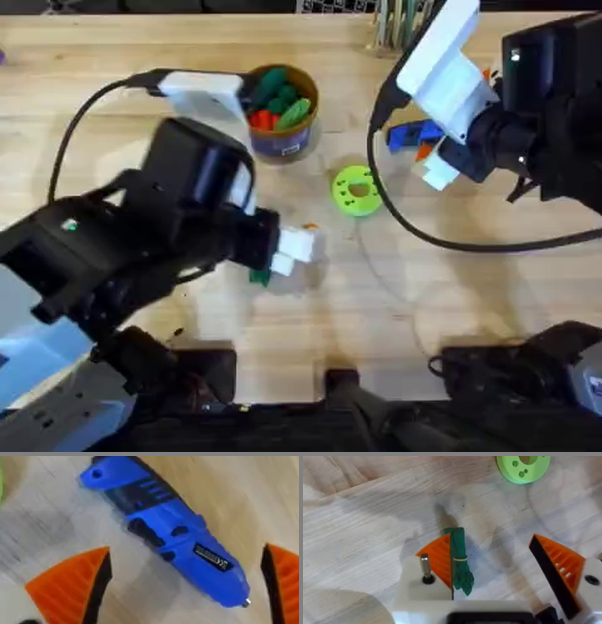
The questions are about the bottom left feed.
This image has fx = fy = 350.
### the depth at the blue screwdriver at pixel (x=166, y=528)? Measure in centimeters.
28.5 cm.

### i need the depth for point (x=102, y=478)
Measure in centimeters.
26.2 cm.

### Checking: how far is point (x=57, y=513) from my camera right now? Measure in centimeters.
27.6 cm.

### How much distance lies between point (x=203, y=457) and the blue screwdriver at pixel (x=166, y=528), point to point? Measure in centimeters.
10.7 cm.

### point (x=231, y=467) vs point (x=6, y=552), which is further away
Point (x=231, y=467).

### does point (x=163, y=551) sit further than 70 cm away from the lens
No.

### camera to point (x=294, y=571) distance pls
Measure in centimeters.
14.0 cm.

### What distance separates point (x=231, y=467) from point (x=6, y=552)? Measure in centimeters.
23.8 cm.

